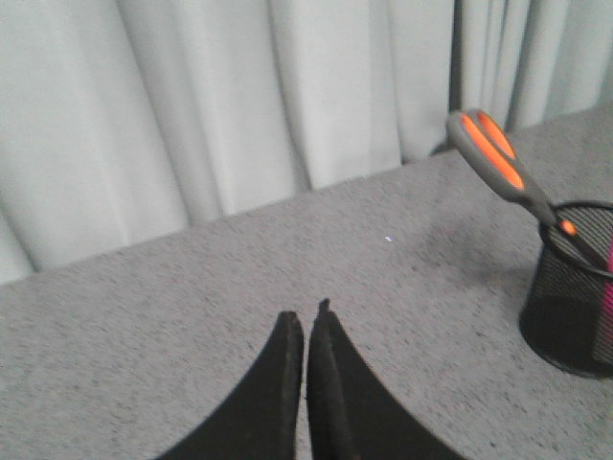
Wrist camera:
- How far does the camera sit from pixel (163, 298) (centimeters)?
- 43.5 cm
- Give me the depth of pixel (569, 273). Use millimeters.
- 317 mm
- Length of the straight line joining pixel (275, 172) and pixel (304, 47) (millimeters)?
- 145 mm
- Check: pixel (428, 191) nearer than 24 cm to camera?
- Nope
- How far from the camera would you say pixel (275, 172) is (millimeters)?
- 558 mm
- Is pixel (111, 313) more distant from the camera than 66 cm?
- Nope
